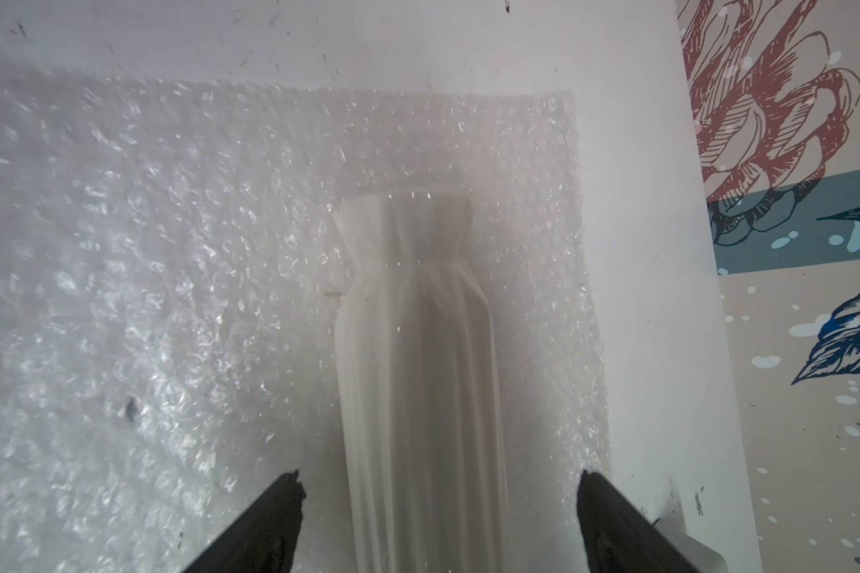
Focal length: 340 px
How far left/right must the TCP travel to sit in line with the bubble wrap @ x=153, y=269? Left: 94mm.
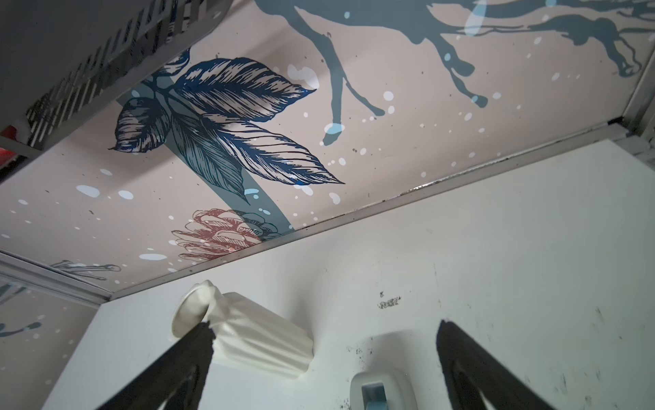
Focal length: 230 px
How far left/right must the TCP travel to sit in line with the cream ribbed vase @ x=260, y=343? Left: 68mm.
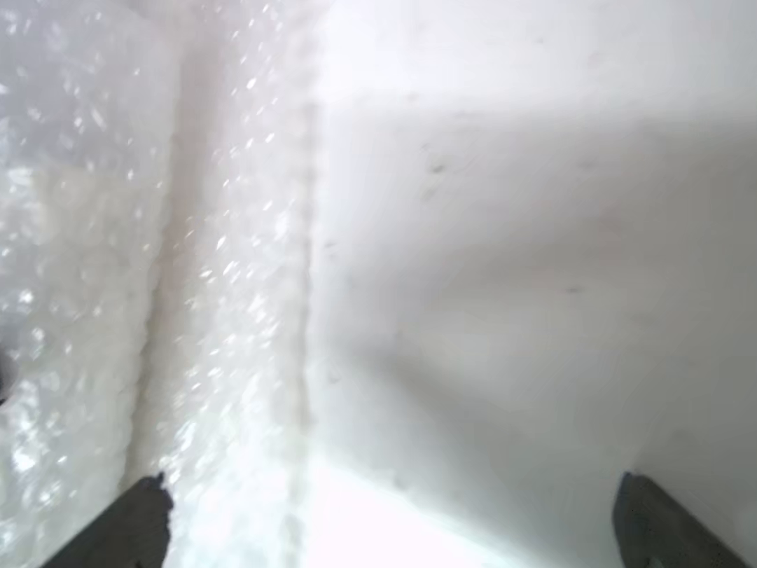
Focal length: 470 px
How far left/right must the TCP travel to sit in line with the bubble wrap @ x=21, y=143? Left: 102mm.
